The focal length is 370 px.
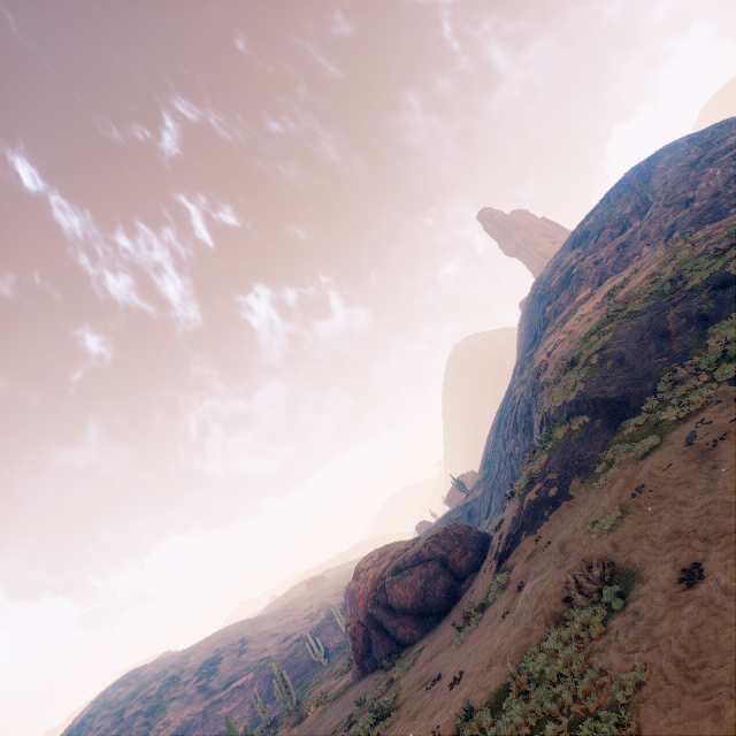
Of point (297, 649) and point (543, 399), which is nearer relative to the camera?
point (543, 399)

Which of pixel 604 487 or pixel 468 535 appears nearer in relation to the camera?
pixel 604 487

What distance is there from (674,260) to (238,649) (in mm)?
79662

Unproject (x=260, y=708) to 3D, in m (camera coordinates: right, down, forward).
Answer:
(-9.09, 28.82, 31.11)

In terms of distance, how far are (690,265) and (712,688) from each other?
23317 mm

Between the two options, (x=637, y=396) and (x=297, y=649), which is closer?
(x=637, y=396)

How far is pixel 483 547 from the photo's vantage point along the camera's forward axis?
19.5m

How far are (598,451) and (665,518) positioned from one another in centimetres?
671

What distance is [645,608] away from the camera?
6.73 metres

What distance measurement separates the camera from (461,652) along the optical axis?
1191 cm

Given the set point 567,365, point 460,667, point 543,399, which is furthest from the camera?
point 543,399

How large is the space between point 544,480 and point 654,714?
12.7 m

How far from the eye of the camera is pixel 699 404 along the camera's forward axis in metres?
12.1

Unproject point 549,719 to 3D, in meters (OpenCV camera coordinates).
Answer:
(3.00, 5.81, 6.09)

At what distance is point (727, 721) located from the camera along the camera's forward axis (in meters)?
3.95

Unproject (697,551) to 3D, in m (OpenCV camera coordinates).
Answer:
(6.30, 3.51, 7.04)

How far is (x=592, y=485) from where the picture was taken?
548 inches

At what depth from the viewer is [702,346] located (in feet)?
47.7

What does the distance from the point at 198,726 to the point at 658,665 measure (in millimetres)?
64306

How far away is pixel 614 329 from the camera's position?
802 inches

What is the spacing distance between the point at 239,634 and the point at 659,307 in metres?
82.4

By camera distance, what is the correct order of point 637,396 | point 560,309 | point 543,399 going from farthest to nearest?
1. point 560,309
2. point 543,399
3. point 637,396

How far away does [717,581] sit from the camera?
235 inches
